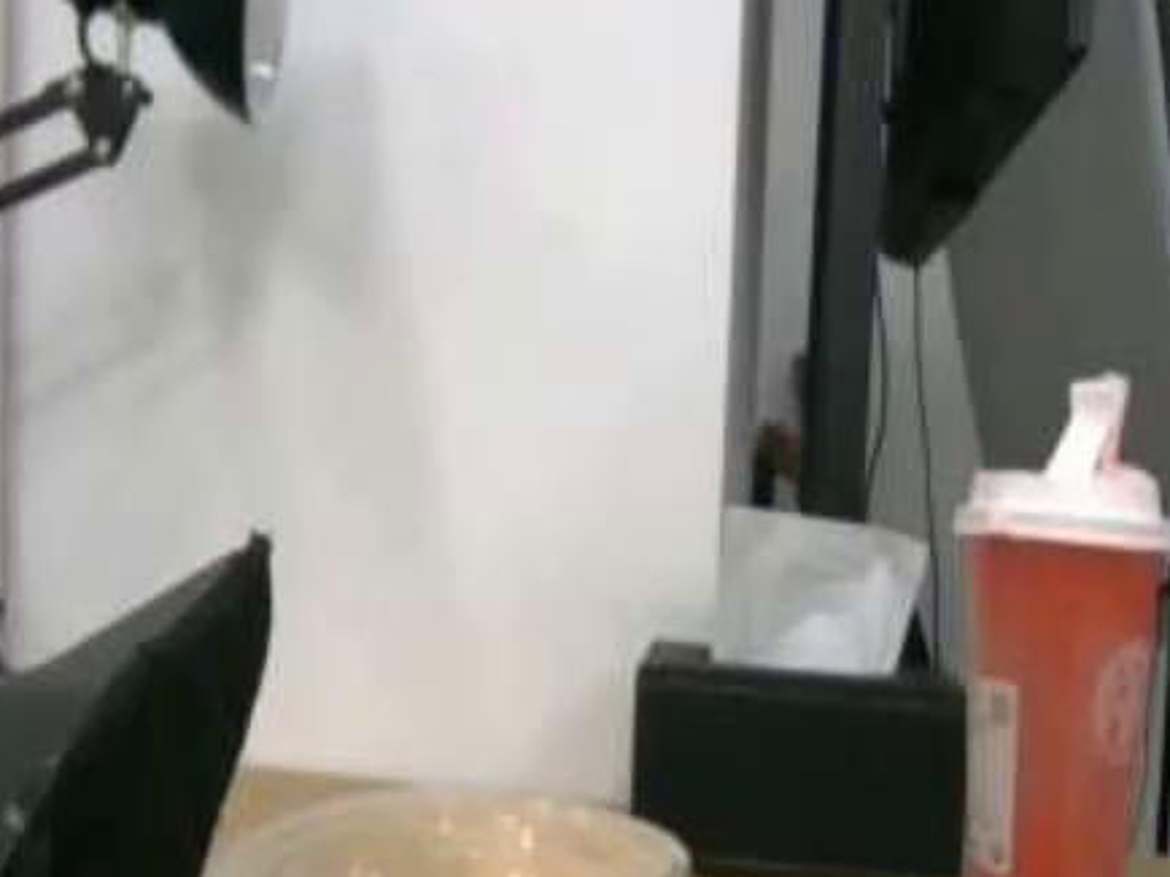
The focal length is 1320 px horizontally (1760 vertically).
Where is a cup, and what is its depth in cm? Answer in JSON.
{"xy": [1071, 543], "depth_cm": 49.6}
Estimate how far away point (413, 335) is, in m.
0.944
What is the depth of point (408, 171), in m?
0.938
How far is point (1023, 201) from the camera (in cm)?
193.3
